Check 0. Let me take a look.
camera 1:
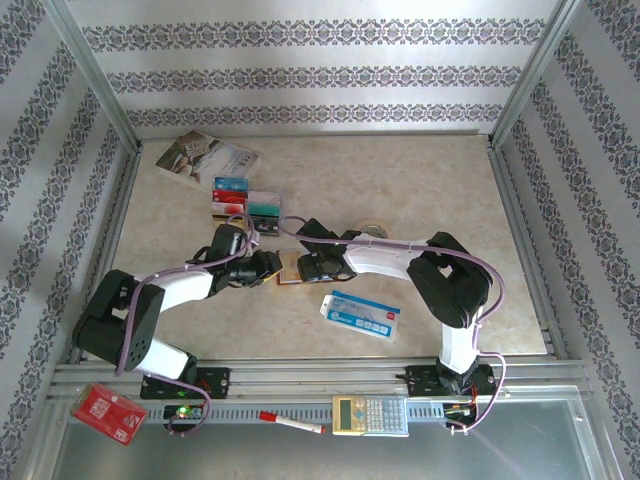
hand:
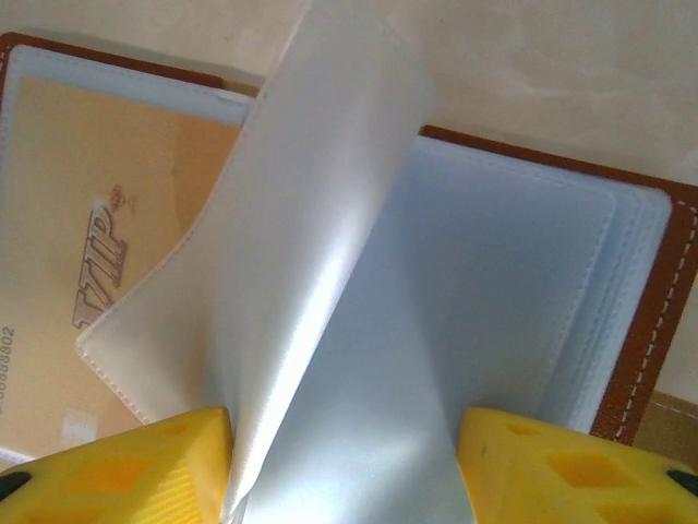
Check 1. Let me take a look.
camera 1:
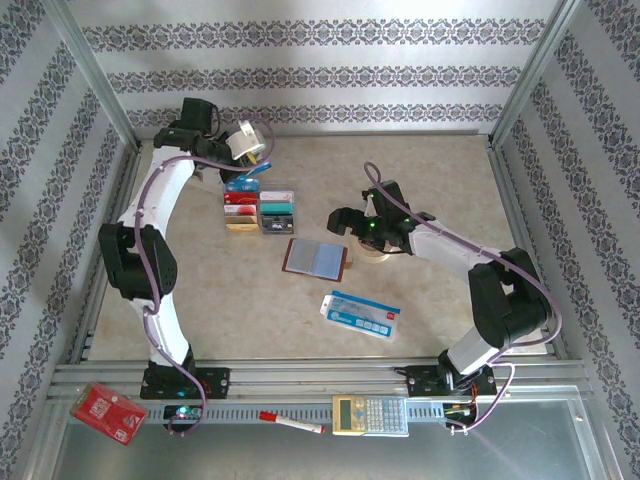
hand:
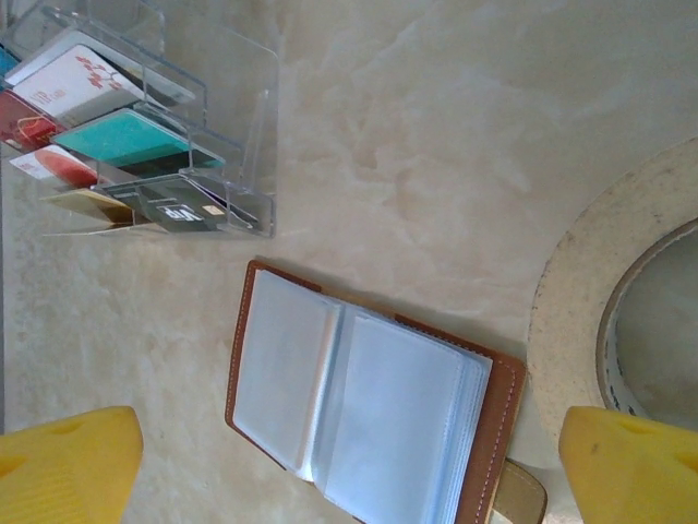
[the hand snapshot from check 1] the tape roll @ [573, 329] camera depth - 0.12 meters
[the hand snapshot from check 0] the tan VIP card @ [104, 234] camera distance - 0.09 meters
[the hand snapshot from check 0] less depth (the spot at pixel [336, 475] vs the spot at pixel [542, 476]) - The spot at pixel [542, 476]
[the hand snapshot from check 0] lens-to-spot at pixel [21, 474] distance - 0.06 meters
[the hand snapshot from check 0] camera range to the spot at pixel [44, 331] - 0.10 meters
